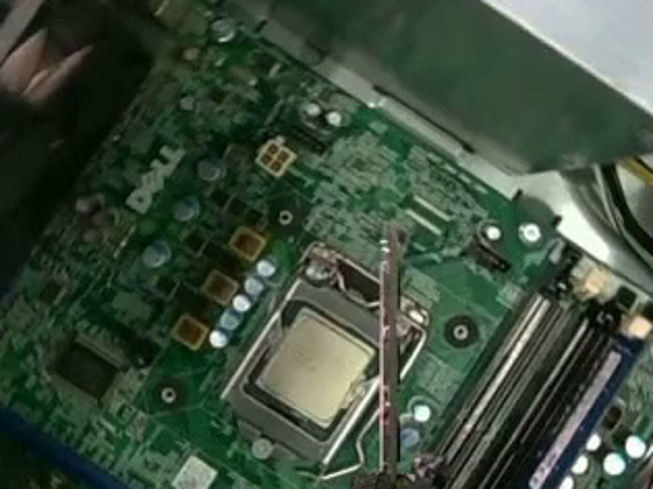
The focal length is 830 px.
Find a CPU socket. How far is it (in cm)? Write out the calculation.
Location: (301, 388)
Edges: (272, 439), (372, 275)
Size in the image = sqrt((372 - 272)^2 + (439 - 275)^2) = 192 px
True size ≈ 6.7 cm
Distance from the camera = focal length * true size / size in the image = 830 * 6.7 / 192 = 29.0 cm
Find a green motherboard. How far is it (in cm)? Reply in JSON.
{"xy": [81, 429], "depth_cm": 29.0}
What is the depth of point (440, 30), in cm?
18.9
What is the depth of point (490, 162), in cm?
30.5
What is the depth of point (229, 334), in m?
0.291
